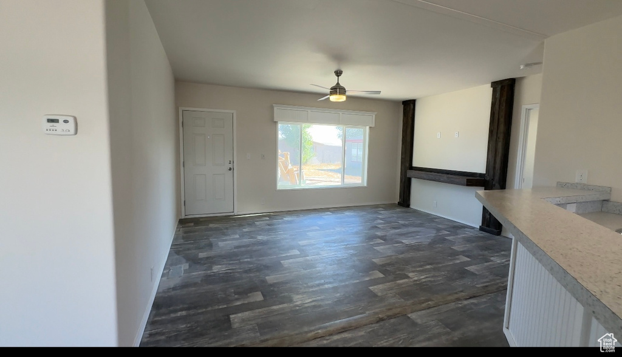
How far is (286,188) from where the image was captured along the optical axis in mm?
5855

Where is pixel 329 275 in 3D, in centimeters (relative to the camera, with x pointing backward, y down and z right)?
(-291, 103, 20)

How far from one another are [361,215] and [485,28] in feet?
12.2

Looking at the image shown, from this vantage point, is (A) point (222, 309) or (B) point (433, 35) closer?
(A) point (222, 309)

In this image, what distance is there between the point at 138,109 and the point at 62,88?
0.71 metres

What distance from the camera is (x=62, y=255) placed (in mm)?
1341

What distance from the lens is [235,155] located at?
17.5 ft

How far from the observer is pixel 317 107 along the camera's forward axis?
19.3ft

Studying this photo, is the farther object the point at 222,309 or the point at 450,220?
the point at 450,220

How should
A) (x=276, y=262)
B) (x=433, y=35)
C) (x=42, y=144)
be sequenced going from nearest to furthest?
(x=42, y=144), (x=433, y=35), (x=276, y=262)

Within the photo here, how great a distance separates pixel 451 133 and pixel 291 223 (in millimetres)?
3547

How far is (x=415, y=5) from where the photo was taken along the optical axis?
217 centimetres

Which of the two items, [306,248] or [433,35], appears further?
[306,248]

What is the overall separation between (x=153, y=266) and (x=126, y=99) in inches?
61.6

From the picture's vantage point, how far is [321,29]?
2.64m

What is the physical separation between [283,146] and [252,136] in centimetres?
70

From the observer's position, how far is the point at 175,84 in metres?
4.87

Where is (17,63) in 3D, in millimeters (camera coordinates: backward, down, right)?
(-1255, -525, -1336)

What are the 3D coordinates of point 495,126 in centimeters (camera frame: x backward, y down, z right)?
(-446, -84, 299)

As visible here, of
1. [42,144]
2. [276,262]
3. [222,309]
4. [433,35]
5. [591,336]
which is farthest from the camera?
[276,262]

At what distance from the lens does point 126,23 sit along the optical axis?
169cm

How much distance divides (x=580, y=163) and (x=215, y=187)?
16.8 ft

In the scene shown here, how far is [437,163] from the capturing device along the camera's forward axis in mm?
5730
